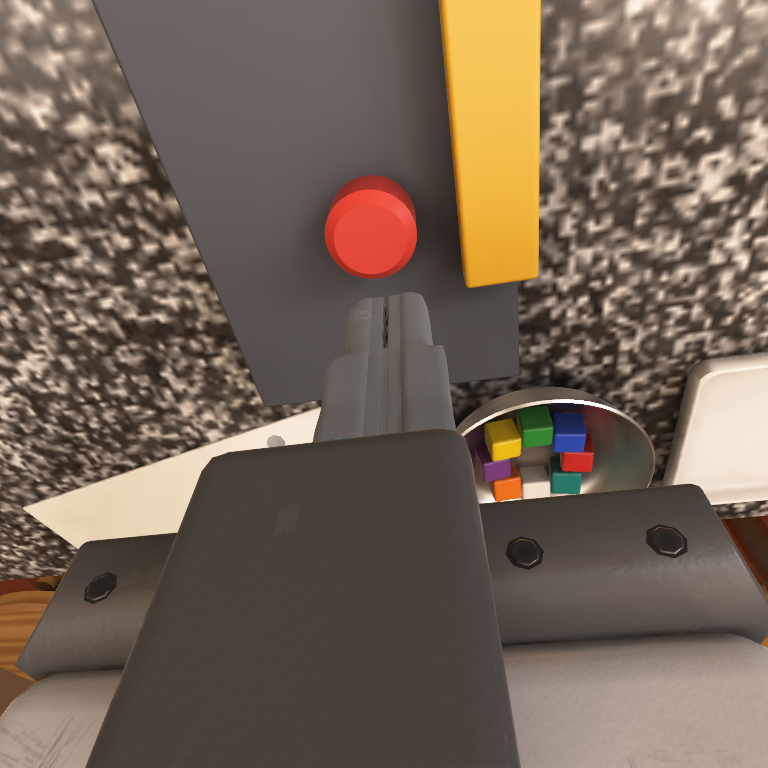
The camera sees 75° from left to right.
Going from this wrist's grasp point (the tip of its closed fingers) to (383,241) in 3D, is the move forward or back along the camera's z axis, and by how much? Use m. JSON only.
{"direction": "forward", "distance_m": 0.036}

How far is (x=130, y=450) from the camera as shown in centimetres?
34.7

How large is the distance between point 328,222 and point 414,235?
3.3 centimetres

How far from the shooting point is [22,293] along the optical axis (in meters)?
0.27

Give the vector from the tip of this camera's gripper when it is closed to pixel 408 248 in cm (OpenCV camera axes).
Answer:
(0.7, -3.7, 3.9)

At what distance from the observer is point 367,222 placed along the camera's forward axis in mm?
190

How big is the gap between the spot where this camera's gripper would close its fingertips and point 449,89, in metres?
0.09

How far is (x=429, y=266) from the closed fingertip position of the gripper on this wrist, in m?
0.08

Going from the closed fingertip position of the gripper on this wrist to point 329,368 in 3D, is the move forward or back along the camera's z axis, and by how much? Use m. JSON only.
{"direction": "back", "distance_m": 0.034}

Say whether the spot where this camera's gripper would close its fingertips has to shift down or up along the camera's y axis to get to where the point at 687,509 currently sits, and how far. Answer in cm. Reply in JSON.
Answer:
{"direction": "down", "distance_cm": 3.2}

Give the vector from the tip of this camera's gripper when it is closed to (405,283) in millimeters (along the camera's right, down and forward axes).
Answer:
(7, -30, 74)

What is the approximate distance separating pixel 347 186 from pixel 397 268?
37 millimetres

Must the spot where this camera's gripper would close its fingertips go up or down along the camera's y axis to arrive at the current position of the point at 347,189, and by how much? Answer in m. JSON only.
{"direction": "up", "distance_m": 0.059}

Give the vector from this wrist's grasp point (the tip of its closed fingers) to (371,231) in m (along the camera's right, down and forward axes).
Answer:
(-0.008, -0.042, 0.034)

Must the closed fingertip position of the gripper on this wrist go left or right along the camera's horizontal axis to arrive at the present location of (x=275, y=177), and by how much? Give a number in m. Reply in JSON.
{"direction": "left", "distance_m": 0.047}

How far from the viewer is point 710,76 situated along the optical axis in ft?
0.67

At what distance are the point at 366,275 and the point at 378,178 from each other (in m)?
0.04

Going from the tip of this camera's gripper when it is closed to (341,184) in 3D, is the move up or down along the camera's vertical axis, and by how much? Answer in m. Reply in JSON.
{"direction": "up", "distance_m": 0.065}

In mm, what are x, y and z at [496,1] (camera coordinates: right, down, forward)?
(34, -116, 152)

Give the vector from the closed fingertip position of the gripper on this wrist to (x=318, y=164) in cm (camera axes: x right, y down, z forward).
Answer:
(-2.9, -7.1, 4.2)
